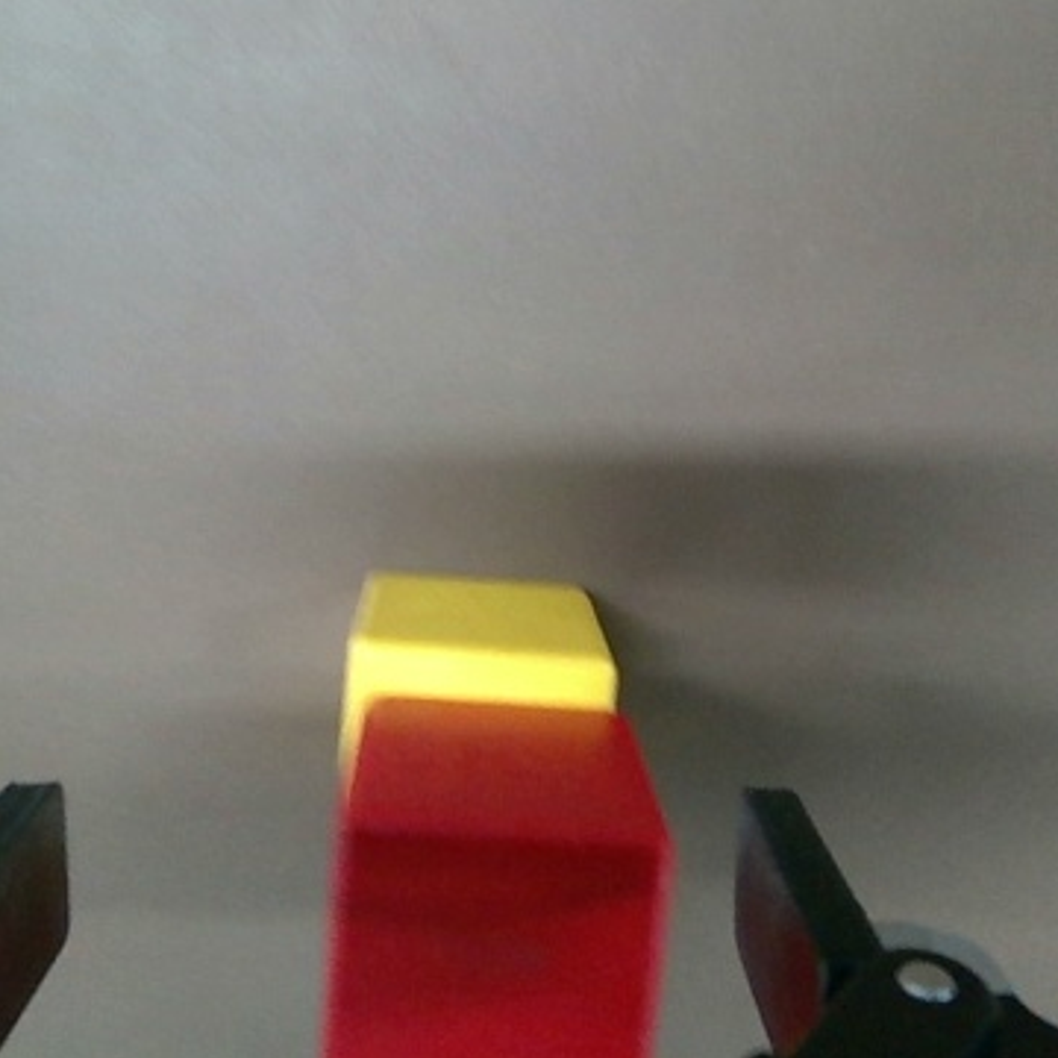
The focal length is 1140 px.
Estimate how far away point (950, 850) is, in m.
0.266
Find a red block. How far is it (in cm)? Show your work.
Location: (504, 847)
Opposite edges: (336, 885), (665, 904)
Span in pixels = √((665 − 336)² + (904 − 885)²) = 330 px
True span ≈ 4.9 cm
Distance from the camera = focal length × true span ÷ span in pixels = 1140 × 4.9 ÷ 330 = 16.9 cm
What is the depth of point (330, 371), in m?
0.250
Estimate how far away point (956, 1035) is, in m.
0.097
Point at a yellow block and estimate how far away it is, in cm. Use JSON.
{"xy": [430, 636], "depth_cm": 21.6}
